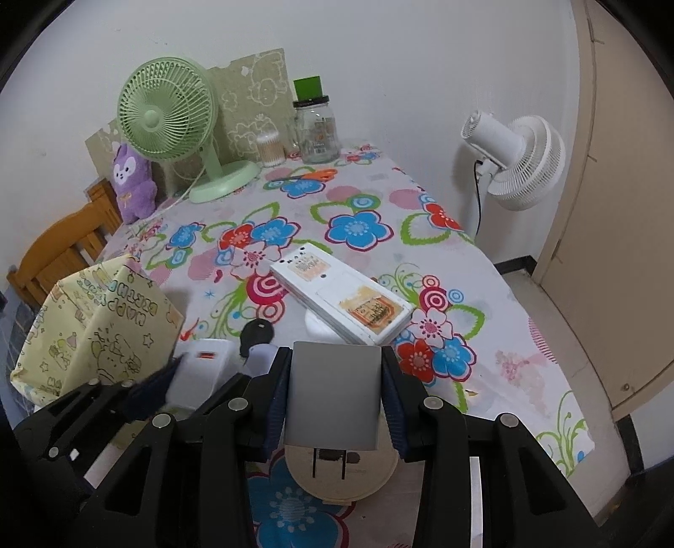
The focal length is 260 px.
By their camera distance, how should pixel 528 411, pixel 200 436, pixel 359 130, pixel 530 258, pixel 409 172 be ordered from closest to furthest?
pixel 200 436
pixel 528 411
pixel 359 130
pixel 409 172
pixel 530 258

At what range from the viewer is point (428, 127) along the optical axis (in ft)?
1.908

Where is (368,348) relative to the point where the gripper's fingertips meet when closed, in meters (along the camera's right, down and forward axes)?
(0.013, -0.011, -0.022)

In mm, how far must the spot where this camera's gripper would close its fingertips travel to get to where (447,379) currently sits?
96

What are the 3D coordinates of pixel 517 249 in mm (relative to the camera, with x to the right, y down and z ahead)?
(870, -188, 1004)

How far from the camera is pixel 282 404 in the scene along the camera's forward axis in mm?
93

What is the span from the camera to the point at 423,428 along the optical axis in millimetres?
69

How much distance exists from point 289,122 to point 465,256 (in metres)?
0.528

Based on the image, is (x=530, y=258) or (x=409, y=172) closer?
(x=409, y=172)

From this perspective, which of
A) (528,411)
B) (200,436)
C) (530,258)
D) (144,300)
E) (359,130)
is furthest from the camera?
(530,258)

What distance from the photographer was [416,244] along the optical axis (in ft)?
0.906

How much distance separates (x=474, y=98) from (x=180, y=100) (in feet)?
2.400

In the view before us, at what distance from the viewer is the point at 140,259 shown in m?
0.360

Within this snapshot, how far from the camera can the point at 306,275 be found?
20.7cm

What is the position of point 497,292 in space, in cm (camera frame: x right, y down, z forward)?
(15.7, 0.3, 21.5)

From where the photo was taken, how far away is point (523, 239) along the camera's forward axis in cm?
96.0

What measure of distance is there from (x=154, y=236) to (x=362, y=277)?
1.451ft

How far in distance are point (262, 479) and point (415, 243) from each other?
0.877 ft

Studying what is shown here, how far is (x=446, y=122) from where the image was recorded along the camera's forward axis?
22.57 inches

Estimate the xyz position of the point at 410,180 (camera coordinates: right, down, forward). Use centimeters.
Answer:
(12.4, -17.8, 38.8)

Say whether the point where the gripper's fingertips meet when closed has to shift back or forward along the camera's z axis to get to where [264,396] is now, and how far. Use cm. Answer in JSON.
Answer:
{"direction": "back", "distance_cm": 4.8}

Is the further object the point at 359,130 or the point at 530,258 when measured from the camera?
the point at 530,258

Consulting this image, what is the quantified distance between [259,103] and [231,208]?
0.305 metres

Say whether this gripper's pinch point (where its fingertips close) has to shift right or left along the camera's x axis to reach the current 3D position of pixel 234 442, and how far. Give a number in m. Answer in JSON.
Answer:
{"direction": "left", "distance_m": 0.030}

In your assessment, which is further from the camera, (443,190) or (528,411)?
(443,190)

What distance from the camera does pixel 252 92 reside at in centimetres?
45.6

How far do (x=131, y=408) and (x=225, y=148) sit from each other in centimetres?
64.0
